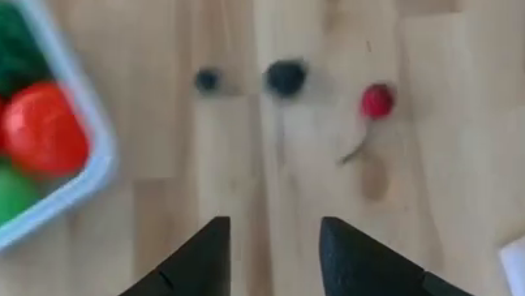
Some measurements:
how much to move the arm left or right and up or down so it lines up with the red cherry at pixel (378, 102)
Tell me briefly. Move the gripper 2.8in right and 0.1in up.
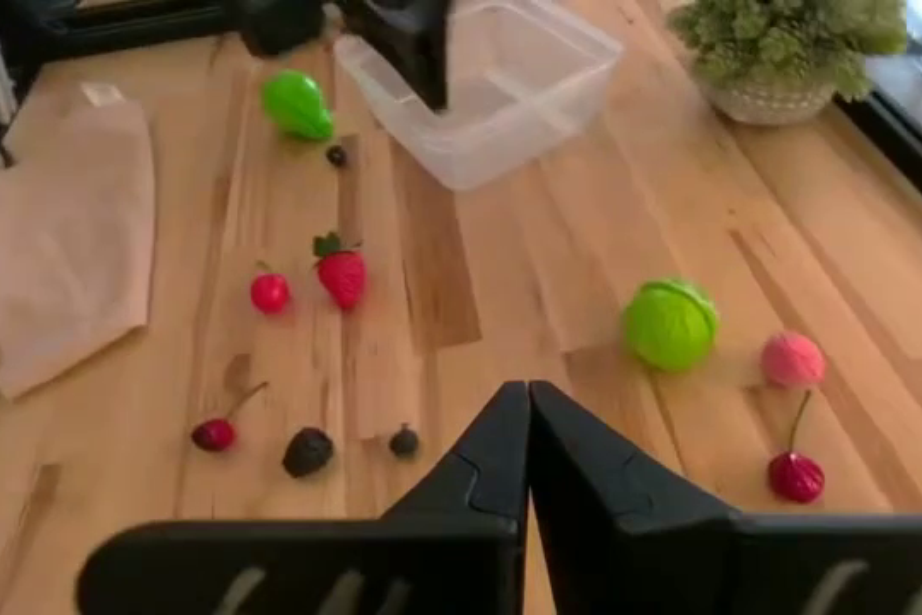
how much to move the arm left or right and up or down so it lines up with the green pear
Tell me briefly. Move the gripper 6.3in left and 2.2in up.
